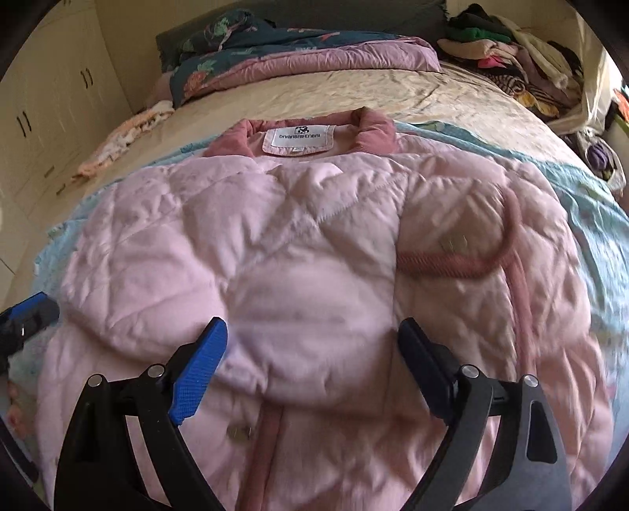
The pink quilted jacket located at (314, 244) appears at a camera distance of 12.4 centimetres.
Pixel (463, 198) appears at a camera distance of 11.8 centimetres.
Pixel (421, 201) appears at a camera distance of 12.9 centimetres.
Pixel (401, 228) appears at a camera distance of 12.6 centimetres.
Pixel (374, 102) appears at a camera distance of 43.1 centimetres.
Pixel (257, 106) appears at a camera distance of 51.0 centimetres.
